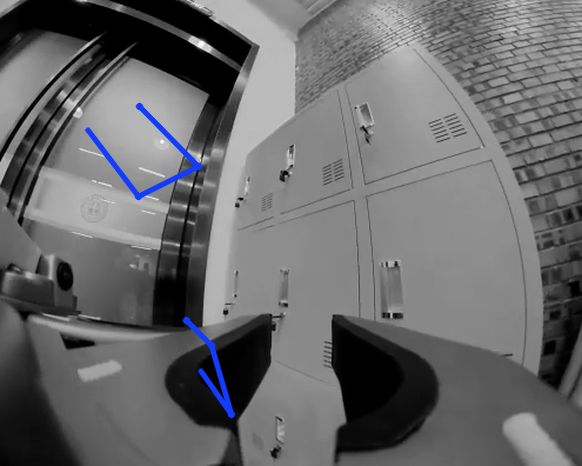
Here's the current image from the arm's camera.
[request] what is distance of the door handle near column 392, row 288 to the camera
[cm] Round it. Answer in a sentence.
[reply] The camera is 29 cm from the door handle near column 392, row 288.
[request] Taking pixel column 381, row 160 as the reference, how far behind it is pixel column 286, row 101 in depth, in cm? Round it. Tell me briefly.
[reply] Pixel column 286, row 101 is 101 cm farther back.
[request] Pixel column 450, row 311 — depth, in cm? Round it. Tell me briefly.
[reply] It's roughly 21 cm from the lens.
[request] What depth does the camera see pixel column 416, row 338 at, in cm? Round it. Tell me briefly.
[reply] About 6 cm from the camera.
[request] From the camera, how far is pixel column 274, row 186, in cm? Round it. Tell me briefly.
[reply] Around 64 cm.
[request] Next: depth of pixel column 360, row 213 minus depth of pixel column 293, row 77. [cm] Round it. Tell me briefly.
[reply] My estimate is -120 cm.
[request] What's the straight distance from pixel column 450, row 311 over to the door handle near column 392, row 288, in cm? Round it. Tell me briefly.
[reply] About 11 cm, straight-line.
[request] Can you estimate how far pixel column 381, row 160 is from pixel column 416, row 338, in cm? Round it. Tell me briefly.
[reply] It comes to 39 cm.
